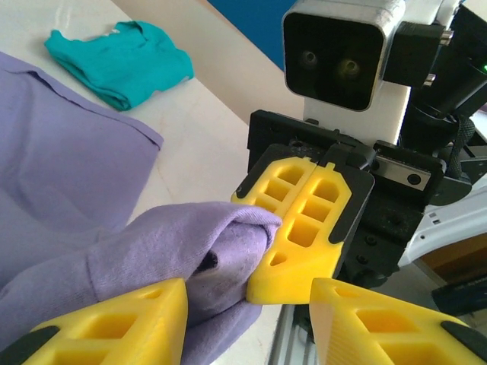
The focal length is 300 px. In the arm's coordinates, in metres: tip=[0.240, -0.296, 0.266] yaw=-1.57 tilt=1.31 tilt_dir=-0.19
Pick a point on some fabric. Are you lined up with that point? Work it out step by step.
Fabric: at (191, 236)
Spot straight below the gripper: (221, 311)
Gap right in the image ≈ -0.022 m
Gap up in the image ≈ 0.013 m
Image right, in the arm's axes = (cos(yaw), sin(yaw)) = (cos(-1.57), sin(-1.57)) = (0.001, -1.000)
Image up, in the arm's axes = (-sin(yaw), cos(yaw)) = (1.000, 0.001)
Move = gap right × image right + gap up × image up = -0.022 × (0.001, -1.000) + 0.013 × (1.000, 0.001) = (0.013, 0.022) m
Goal = tip + move = (0.240, -0.296) + (0.013, 0.022) = (0.253, -0.274) m
Length of the move = √(0.013² + 0.022²) = 0.026 m
Lined up (within 0.02 m)? 0.026 ≥ 0.02, so no
